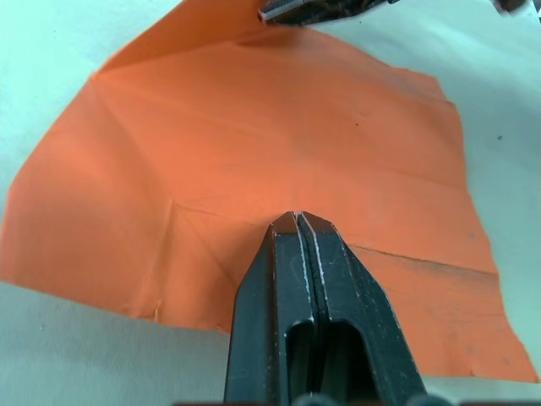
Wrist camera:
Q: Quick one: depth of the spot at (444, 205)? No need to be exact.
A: roughly 13 centimeters
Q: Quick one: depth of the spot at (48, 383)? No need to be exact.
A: roughly 8 centimeters
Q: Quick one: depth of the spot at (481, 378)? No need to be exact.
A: roughly 10 centimeters
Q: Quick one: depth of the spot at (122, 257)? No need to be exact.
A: roughly 8 centimeters
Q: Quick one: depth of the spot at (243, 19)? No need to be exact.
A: roughly 13 centimeters
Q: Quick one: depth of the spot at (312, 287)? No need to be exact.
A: roughly 6 centimeters
